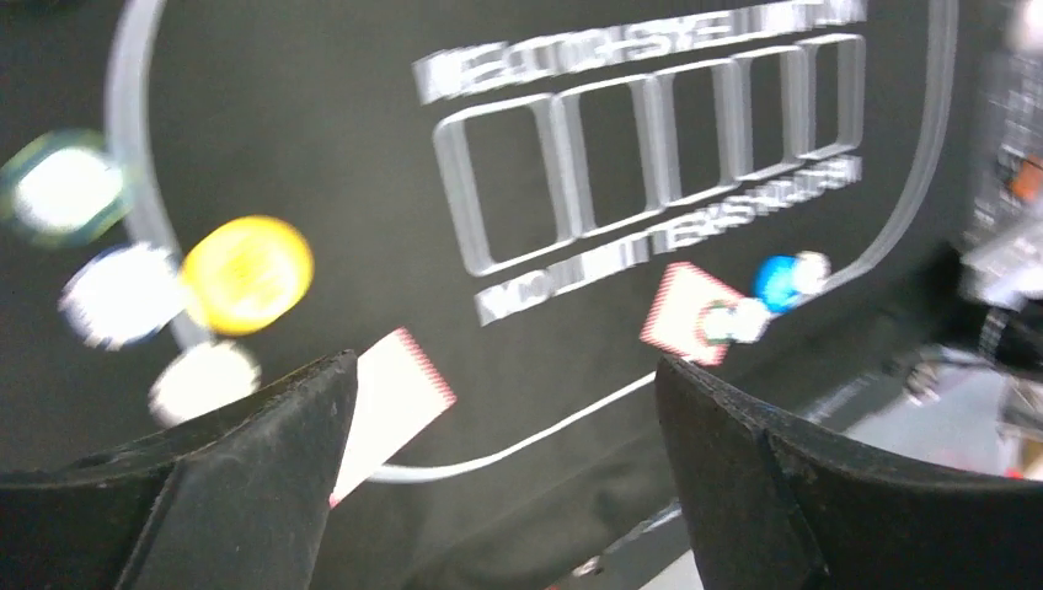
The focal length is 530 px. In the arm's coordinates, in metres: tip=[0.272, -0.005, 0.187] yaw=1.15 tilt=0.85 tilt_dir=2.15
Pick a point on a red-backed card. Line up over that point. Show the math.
Red-backed card: pixel (693, 291)
Going straight down, the gripper lands at: (347, 283)
Offset right in the image ≈ 0.263 m
Offset up in the image ≈ -0.026 m
Image right, in the arm's axes = (cos(yaw), sin(yaw)) = (cos(1.15), sin(1.15)) = (0.408, 0.913)
Image up, in the arm's axes = (-sin(yaw), cos(yaw)) = (-0.913, 0.408)
Move = offset right * image right + offset up * image up = 0.263 * (0.408, 0.913) + (-0.026) * (-0.913, 0.408) = (0.131, 0.230) m
Target = tip + move = (0.272, -0.005) + (0.131, 0.230) = (0.403, 0.225) m
Length of the move = sqrt(0.131^2 + 0.230^2) = 0.265 m
Lined up already (within 0.02 m)? 0.265 >= 0.02, so no
